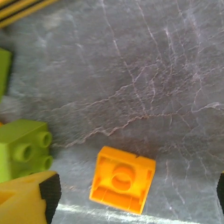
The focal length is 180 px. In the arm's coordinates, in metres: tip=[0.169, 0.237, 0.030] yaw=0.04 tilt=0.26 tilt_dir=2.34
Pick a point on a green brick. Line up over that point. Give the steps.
Green brick: at (17, 152)
Going straight down, the gripper lands at: (141, 171)
Offset right in the image ≈ -0.057 m
Offset up in the image ≈ 0.016 m
Image right, in the arm's axes = (cos(yaw), sin(yaw)) = (cos(0.04), sin(0.04)) = (0.999, 0.040)
Image up, in the arm's axes = (-sin(yaw), cos(yaw)) = (-0.040, 0.999)
Move = offset right × image right + offset up × image up = -0.057 × (0.999, 0.040) + 0.016 × (-0.040, 0.999) = (-0.058, 0.014) m
Goal = tip + move = (0.169, 0.237) + (-0.058, 0.014) = (0.111, 0.251) m
Length of the move = √((-0.058)² + 0.014²) = 0.060 m
Lined up before moving (within 0.02 m)? 0.060 ≥ 0.02, so no
